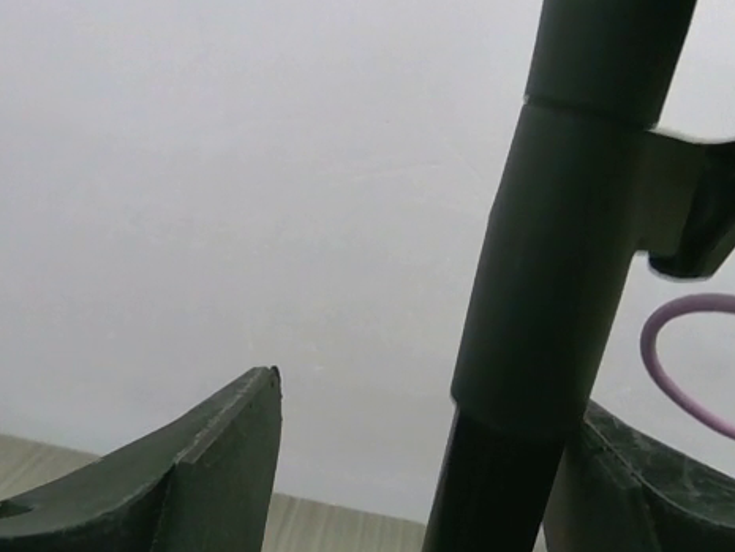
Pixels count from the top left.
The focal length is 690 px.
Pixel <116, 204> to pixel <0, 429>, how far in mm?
I'd say 283 mm.
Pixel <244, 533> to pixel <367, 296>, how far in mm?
I'd say 553 mm.
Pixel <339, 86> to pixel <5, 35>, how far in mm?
I'd say 306 mm.
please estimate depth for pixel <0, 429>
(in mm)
Maybe 741 mm.
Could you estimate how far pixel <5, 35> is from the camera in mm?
Looks like 645 mm.
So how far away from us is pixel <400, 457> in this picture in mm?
Somewhere near 705 mm.
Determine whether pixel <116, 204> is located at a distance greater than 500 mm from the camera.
Yes
